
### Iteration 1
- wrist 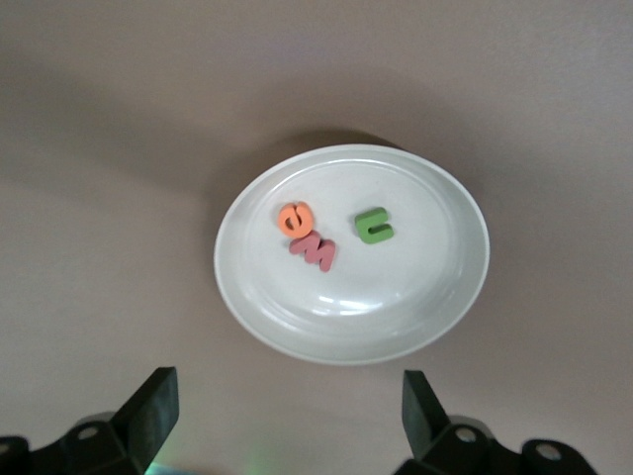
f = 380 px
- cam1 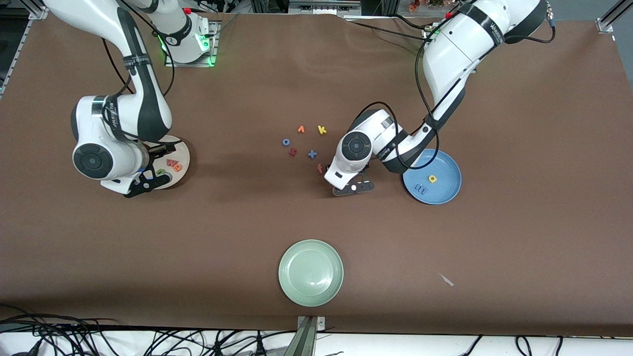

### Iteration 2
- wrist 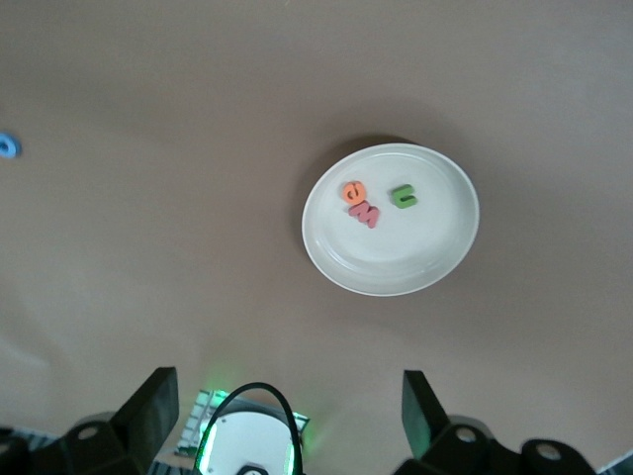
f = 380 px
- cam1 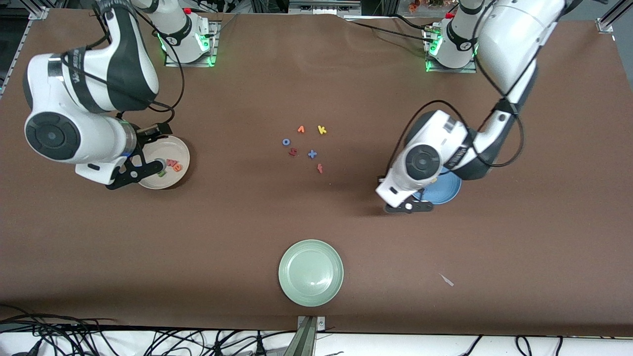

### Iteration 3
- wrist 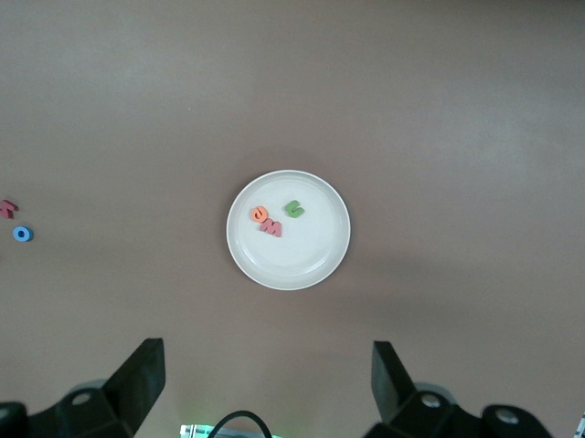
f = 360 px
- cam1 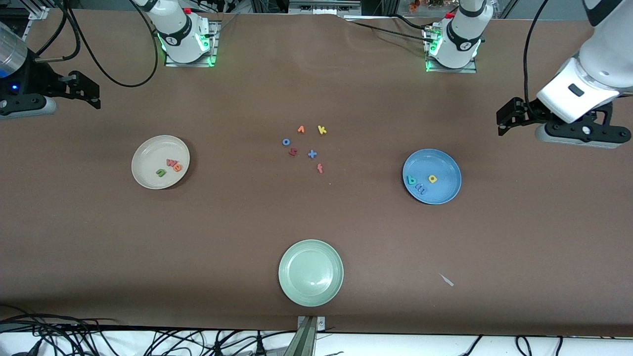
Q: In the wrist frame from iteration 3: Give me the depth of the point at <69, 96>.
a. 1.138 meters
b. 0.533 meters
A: b
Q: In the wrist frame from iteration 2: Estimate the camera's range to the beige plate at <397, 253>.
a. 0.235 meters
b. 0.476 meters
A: b
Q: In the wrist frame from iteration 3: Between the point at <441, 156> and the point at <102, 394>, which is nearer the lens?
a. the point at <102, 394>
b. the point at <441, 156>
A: a
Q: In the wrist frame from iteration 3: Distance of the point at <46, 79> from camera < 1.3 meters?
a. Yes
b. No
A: a
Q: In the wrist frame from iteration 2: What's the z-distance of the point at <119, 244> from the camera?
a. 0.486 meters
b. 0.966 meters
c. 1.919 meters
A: a
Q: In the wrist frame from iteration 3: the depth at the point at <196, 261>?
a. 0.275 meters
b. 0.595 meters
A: b
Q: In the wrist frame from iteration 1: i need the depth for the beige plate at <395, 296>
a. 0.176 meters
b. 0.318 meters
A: b
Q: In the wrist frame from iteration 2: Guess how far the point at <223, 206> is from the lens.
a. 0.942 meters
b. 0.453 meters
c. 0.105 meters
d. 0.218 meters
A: b
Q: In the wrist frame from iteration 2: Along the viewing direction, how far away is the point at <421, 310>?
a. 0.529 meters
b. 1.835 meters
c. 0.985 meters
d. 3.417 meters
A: a
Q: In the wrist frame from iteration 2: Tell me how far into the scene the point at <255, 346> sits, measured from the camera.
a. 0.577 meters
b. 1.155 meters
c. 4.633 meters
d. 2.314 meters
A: a
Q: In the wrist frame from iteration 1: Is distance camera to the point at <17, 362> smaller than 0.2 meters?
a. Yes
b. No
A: b
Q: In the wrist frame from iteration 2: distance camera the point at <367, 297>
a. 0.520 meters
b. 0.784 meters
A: a
